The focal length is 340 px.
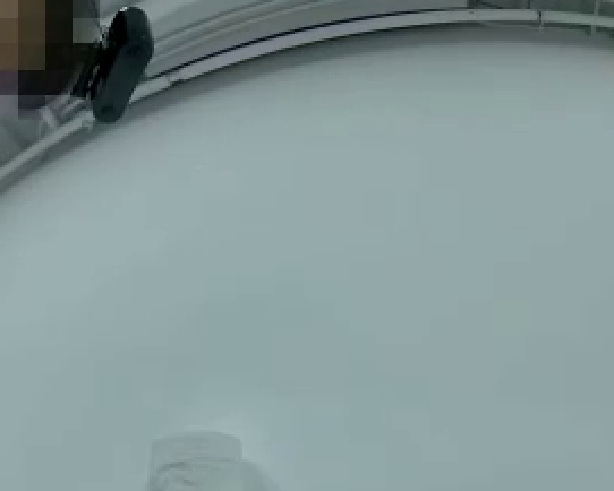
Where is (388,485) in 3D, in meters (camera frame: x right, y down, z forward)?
(0.089, 0.249, 0.295)

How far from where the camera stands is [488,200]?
0.583 metres

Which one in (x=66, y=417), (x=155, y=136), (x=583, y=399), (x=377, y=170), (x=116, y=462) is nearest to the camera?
(x=583, y=399)

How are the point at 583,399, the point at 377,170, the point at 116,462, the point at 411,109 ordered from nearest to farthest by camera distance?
the point at 583,399
the point at 116,462
the point at 377,170
the point at 411,109

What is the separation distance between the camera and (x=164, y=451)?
276 mm

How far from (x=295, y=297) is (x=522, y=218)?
40.0 cm

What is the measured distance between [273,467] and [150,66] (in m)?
1.467

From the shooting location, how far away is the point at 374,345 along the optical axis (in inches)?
16.70

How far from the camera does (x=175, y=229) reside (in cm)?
70.5

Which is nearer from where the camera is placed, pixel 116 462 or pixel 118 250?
pixel 116 462

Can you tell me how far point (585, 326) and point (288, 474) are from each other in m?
0.438

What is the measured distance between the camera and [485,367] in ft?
1.213

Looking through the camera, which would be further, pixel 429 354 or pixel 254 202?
pixel 254 202

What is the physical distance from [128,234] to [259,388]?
1.712 feet

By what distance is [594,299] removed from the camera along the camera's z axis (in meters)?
0.406

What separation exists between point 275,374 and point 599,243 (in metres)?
0.558

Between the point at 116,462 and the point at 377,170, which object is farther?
the point at 377,170

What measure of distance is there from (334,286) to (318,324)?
2.76 inches

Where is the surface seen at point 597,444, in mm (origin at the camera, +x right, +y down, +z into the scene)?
(337, 198, 271)

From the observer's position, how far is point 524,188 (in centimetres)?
59.2

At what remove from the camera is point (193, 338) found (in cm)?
49.5

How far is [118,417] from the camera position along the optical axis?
1.391 feet

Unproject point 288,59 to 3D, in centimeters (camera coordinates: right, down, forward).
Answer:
(-6.8, -71.2, 133.1)
